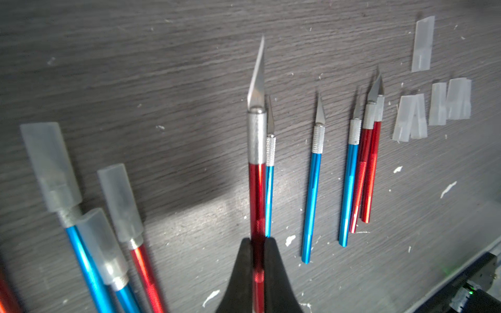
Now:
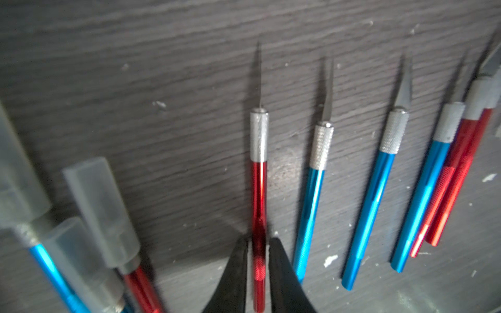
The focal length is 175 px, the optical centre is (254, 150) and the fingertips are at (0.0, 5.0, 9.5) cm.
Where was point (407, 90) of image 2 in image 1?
[322, 112]
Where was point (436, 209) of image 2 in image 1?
[361, 194]
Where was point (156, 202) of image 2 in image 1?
[156, 195]
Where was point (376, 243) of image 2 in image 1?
[324, 224]
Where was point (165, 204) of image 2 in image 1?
[162, 196]
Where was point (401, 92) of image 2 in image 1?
[318, 114]
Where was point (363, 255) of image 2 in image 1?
[313, 233]
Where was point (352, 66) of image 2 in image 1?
[284, 99]
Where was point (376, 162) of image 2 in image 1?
[311, 160]
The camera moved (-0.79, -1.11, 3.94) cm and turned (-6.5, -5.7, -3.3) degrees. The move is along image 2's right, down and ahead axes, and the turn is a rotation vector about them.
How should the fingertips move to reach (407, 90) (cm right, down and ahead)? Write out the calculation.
Match in image 1: (322, 112)
Lens distortion: small
With the camera's turn undone = (322, 112) rotated by (6.5, 5.7, 3.3) degrees = (348, 93)
Disparity in x = 348 − 407 = -59 px
Pixels from centre = 348 − 254 = 94 px
Depth = (focal length × move right − pixels from centre × move ahead) ÷ disparity = (175 × (-0.79) − 94 × 3.94) ÷ (-59) = (-138.25 − 370.36) ÷ (-59) = -508.61 ÷ (-59) = 8.6 cm
Right of the camera ≈ 7.6 cm
Down from the camera ≈ -2.8 cm
From the fingertips = (right, down, depth) − fingertips = (7.6, -2.8, 8.6) − (0.0, 5.0, 9.5) = (7.6, -7.8, -0.9) cm
Is that point where the fingertips would close? no
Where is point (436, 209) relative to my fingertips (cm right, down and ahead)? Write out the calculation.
Match in image 1: (361, 194)
Lens distortion: small
With the camera's turn undone = (361, 194) rotated by (6.5, 5.7, 3.3) degrees = (381, 182)
Disparity in x = 381 − 436 = -55 px
Pixels from centre = 381 − 254 = 127 px
Depth = (focal length × move right − pixels from centre × move ahead) ÷ disparity = (175 × (-0.79) − 127 × 3.94) ÷ (-55) = (-138.25 − 500.38) ÷ (-55) = -638.63 ÷ (-55) = 11.6 cm
Right of the camera ≈ 12.1 cm
Down from the camera ≈ 3.7 cm
From the fingertips = (right, down, depth) − fingertips = (12.1, 3.7, 11.6) − (0.0, 5.0, 9.5) = (12.1, -1.3, 2.1) cm
Is that point where the fingertips would close? no
